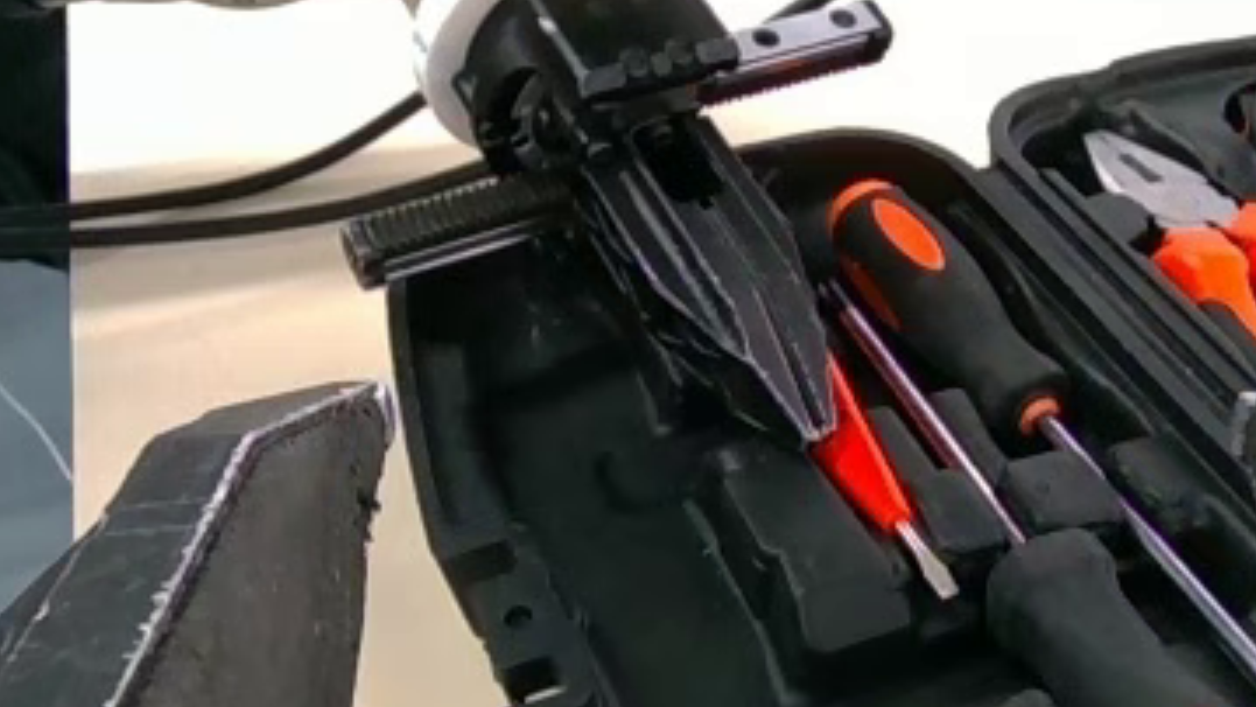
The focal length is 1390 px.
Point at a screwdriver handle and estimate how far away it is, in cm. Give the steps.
Position in the image: (907, 271)
Edges: (908, 344), (982, 269)
Size in pixels = sqrt((982 - 908)^2 + (344 - 269)^2) = 105 px
Physical size ≈ 2.4 cm
Distance = focal length * physical size / size in pixels = 1390 * 2.4 / 105 = 31.8 cm
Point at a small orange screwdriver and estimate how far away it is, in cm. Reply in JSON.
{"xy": [855, 463], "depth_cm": 26.2}
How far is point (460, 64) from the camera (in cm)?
28.7
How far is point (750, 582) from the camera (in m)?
0.253
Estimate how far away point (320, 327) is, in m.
0.328
